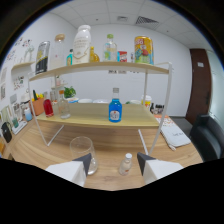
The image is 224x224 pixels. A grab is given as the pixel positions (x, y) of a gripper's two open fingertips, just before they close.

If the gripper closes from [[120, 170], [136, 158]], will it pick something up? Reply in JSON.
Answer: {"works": true}

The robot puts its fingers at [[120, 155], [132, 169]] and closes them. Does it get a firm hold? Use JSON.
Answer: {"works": true}

